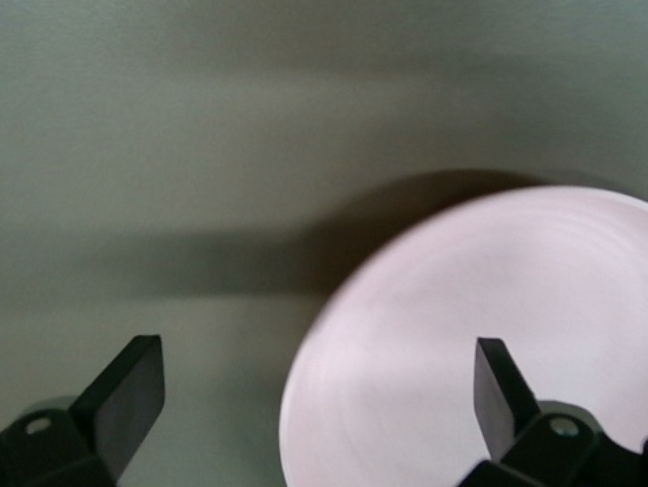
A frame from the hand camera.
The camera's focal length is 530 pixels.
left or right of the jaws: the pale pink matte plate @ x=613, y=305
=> I'm going with right.
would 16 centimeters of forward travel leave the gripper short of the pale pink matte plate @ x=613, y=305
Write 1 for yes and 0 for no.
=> 0
